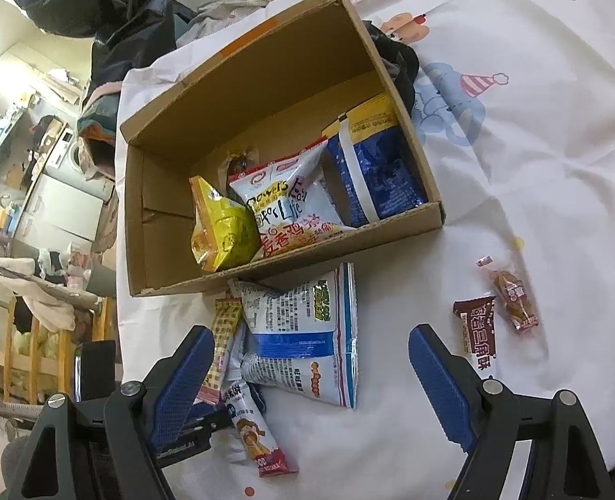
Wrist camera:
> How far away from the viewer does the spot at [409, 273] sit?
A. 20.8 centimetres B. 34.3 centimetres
A.
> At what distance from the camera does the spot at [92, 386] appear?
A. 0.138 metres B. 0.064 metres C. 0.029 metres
A.
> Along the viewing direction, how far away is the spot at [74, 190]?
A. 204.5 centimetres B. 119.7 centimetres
A.
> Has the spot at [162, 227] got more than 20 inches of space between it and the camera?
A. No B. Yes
A.
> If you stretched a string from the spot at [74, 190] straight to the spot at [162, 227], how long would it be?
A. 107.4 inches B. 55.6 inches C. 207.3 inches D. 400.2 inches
A.
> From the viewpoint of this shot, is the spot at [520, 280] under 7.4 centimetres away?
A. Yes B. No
B.
